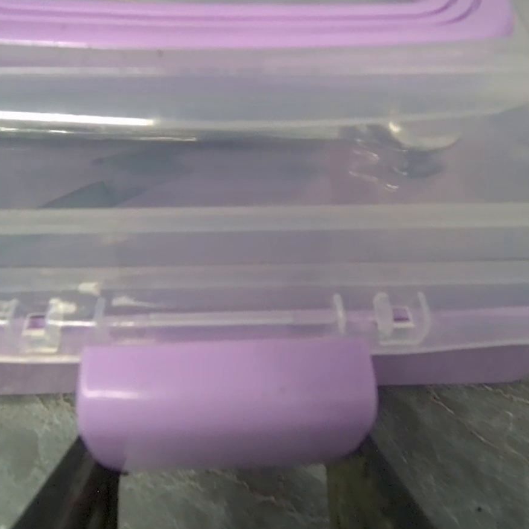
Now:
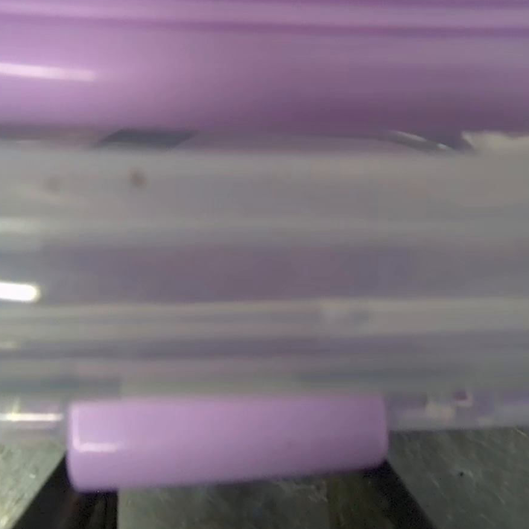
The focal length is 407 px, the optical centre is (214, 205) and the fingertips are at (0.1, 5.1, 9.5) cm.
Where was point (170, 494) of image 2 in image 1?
[185, 524]
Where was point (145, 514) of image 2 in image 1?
out of view
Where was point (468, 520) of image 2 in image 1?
out of view
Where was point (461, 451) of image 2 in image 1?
[476, 485]
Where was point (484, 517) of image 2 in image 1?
out of view
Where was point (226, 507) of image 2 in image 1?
out of view
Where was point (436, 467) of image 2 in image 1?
[453, 502]
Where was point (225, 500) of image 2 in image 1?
out of view
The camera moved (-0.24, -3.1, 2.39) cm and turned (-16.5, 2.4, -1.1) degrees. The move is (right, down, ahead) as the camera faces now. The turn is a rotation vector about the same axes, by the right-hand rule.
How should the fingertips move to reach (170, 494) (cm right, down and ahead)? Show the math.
Same point in image 1: (185, 524)
Lens distortion: small
With the camera's turn undone = (185, 524) rotated by (16.5, -2.4, 1.1) degrees = (169, 366)
Parallax in y = 366 - 494 = -128 px
Pixels from centre = 366 - 205 = 161 px
Depth = (focal length · move down - pixels from centre · move ahead) / parallax = (407 · (-3.1) - 161 · 2.39) / (-128) = (-1261.7 - 384.79) / (-128) = -1646.49 / (-128) = 12.9 cm
Right of the camera ≈ -1.4 cm
Down from the camera ≈ 8.6 cm
Offset = (right, down, depth) - fingertips = (-1.4, 8.6, 12.9) - (0.1, 5.1, 9.5) = (-1.5, 3.5, 3.4) cm
Between the fingers? no
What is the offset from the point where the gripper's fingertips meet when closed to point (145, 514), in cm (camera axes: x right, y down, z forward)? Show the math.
Same point in image 1: out of view, so can't triangulate
Depth ≈ 12.7 cm
Right of the camera ≈ -2.2 cm
Down from the camera ≈ 9.0 cm
Offset = (right, down, depth) - fingertips = (-2.2, 9.0, 12.7) - (0.1, 5.1, 9.5) = (-2.3, 3.9, 3.2) cm
Between the fingers? no
